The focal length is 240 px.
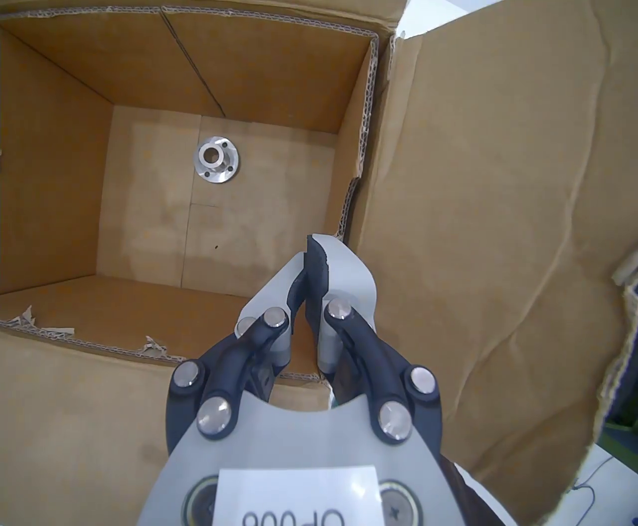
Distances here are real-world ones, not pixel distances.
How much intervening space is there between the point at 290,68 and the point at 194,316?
0.788 ft

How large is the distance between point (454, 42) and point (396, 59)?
0.111ft

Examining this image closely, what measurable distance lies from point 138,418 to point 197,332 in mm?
71

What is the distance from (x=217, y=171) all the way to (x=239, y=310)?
0.551 ft

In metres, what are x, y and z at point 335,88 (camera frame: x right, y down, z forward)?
(0.020, -0.147, 0.209)

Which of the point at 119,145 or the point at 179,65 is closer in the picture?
the point at 179,65

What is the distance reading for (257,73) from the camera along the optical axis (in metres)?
0.202

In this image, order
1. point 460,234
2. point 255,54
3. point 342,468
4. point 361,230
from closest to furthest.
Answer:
1. point 342,468
2. point 460,234
3. point 361,230
4. point 255,54

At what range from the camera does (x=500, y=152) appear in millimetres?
107

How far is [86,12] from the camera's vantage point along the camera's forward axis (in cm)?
14.0

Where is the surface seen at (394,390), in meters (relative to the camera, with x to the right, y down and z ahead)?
(0.022, 0.037, 0.062)

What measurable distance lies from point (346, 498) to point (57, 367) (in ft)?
0.651

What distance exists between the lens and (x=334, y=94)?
218 millimetres

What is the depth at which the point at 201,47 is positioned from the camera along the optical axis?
0.576 feet

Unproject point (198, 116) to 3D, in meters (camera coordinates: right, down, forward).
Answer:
(-0.142, -0.170, 0.291)

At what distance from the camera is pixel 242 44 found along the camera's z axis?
0.170 metres

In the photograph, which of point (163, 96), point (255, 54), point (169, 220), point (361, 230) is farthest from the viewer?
point (169, 220)

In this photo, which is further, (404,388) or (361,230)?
(361,230)

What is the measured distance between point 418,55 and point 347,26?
0.051 metres

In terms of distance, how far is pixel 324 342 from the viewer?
8.7 cm

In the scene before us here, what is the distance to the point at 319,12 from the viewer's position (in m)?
0.138

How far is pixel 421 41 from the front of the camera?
0.424 ft

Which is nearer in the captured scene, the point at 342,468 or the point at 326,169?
the point at 342,468
